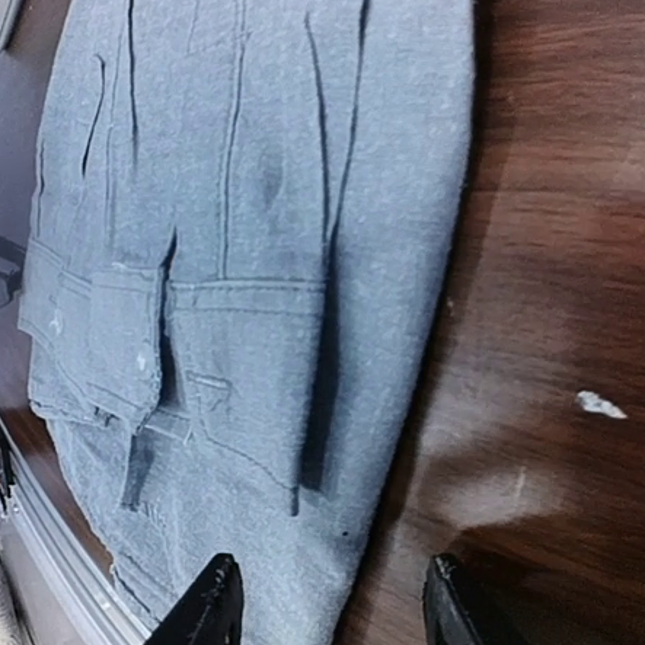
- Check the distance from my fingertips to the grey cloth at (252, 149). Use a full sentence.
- The grey cloth at (252, 149) sits 3.8 in from the gripper's fingertips.
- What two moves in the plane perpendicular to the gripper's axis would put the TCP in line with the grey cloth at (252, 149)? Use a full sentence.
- Move the gripper 0.8 in to the left and 3.1 in up.
